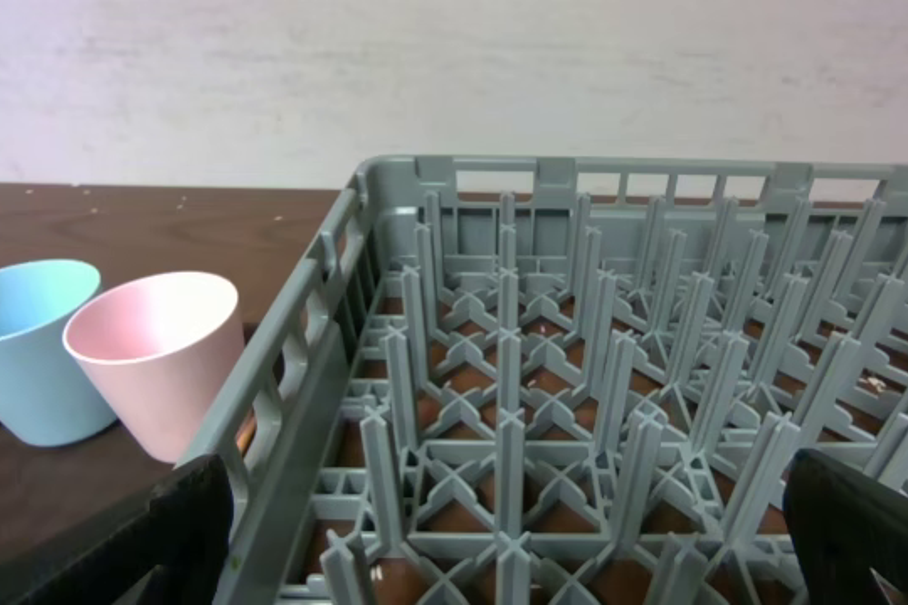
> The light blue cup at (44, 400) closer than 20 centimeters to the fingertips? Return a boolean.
false
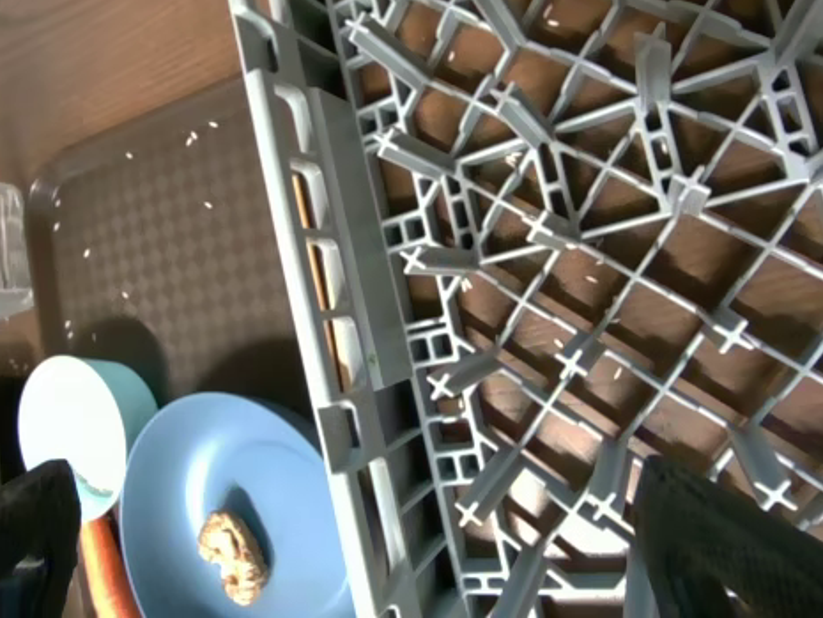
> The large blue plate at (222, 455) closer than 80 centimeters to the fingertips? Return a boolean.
true
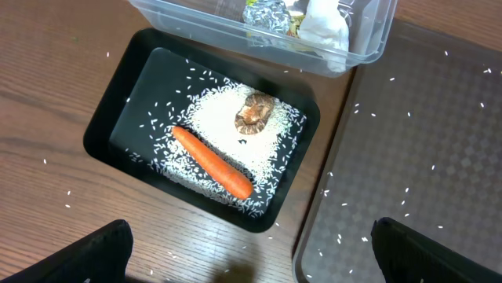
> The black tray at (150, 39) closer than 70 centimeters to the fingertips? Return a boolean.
true
